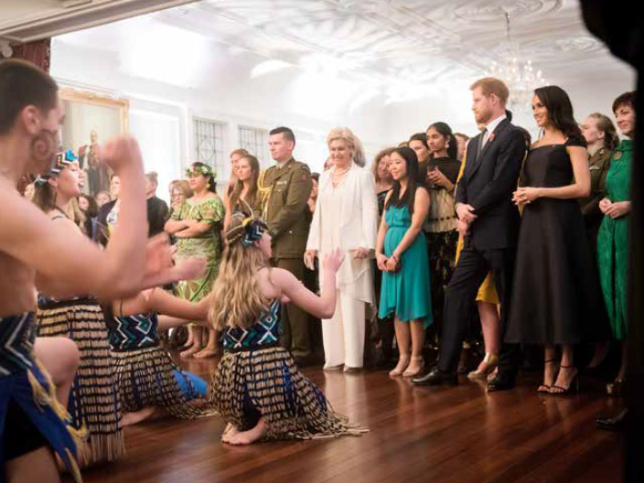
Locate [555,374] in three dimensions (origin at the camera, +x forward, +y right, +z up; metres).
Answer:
(4.25, 1.36, -0.78)

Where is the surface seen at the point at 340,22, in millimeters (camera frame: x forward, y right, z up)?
(10000, 257, 3006)

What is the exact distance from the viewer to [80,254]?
4.25 ft

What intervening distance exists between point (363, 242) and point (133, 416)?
219 centimetres

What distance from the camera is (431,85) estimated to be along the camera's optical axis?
47.0 feet

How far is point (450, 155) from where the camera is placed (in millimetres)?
5328

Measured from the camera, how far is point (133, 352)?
3745 mm

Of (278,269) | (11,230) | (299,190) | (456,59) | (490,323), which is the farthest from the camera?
(456,59)

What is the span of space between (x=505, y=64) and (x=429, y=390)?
31.2ft

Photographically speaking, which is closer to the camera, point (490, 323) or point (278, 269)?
point (278, 269)

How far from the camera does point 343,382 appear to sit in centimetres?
477

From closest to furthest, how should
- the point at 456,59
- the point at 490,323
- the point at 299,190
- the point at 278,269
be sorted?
the point at 278,269 → the point at 490,323 → the point at 299,190 → the point at 456,59

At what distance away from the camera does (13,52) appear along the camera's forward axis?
6373mm

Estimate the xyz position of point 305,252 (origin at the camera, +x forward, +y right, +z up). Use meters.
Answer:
(5.70, -0.13, -0.09)

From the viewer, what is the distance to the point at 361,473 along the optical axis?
110 inches

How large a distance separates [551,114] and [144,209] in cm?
328

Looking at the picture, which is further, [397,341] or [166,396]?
[397,341]

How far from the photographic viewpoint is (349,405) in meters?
4.03

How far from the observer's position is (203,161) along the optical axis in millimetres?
10509

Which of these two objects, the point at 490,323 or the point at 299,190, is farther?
the point at 299,190

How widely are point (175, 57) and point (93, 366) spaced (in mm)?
7514

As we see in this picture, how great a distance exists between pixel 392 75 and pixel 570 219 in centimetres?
979

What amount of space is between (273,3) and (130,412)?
21.3ft
